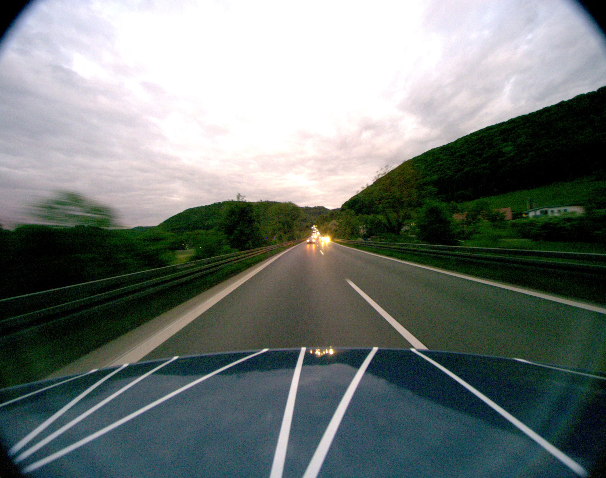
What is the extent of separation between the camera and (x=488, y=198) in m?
71.1

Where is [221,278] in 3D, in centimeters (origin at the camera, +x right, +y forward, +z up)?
(-317, 818, -141)

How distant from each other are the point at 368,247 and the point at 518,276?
15692mm

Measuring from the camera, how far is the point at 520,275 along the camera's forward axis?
6.38 metres

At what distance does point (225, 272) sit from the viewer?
29.3 feet

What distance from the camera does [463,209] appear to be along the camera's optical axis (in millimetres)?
79604

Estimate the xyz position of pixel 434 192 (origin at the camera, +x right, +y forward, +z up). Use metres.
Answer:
(20.69, 33.68, 7.75)

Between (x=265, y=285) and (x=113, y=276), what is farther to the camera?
(x=113, y=276)

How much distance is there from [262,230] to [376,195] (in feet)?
67.8

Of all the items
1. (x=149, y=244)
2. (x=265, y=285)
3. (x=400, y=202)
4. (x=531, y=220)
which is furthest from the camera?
(x=531, y=220)

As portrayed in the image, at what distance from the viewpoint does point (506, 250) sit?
11.6m

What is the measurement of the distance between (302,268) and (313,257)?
5902 mm

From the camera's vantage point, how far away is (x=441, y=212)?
2076cm

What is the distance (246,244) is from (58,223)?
79.0ft

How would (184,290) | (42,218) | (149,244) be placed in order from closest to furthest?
(184,290)
(42,218)
(149,244)

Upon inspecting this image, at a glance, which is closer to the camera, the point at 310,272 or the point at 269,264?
the point at 310,272

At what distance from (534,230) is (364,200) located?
5889 cm

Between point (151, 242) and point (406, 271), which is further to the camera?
point (151, 242)

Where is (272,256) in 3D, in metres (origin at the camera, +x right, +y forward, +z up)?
(-2.90, 19.67, -1.37)

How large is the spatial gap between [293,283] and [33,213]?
447 inches

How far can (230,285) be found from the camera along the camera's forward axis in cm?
801

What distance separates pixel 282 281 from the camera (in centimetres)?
846

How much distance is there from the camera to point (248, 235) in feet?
116
